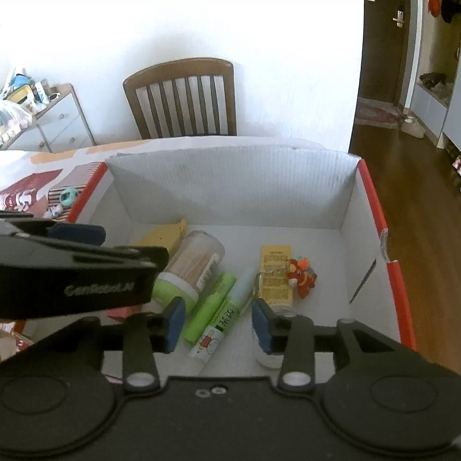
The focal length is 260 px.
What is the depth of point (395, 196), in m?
1.337
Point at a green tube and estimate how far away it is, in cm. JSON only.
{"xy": [226, 282], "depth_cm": 25.8}
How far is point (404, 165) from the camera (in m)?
1.508
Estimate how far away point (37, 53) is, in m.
0.785
